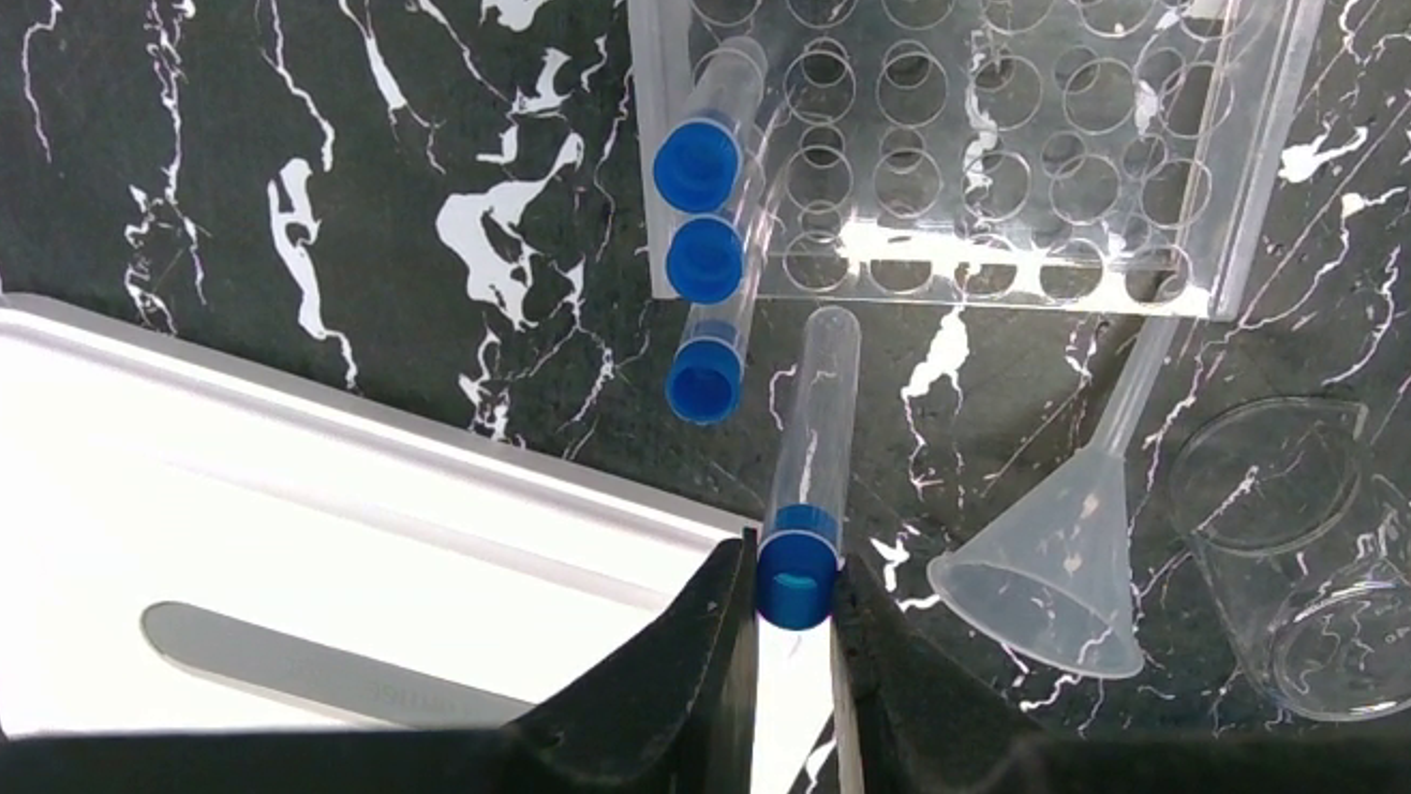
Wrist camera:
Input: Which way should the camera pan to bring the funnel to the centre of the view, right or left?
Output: right
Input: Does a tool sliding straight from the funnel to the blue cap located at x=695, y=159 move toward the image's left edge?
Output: yes
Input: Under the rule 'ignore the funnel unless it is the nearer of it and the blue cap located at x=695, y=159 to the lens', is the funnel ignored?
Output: yes
